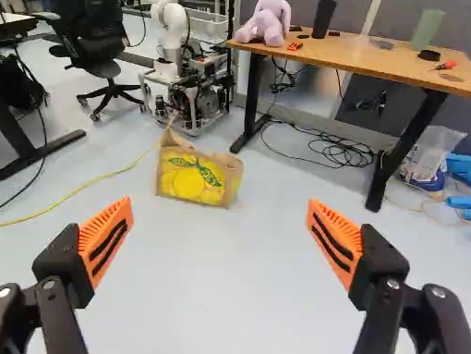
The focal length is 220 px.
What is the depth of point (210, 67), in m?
1.477
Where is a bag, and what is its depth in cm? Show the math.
Location: (190, 175)
Endpoints: (159, 161), (241, 176)
Span in the image = sqrt((241 - 159)^2 + (176 - 161)^2) = 83 px
Actual span ≈ 43.0 cm
Distance = focal length * actual span / span in the image = 220 * 43.0 / 83 = 114.0 cm
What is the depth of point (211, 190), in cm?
114.8
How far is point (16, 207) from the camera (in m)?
1.186
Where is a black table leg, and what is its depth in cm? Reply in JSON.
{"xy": [388, 163], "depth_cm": 119.6}
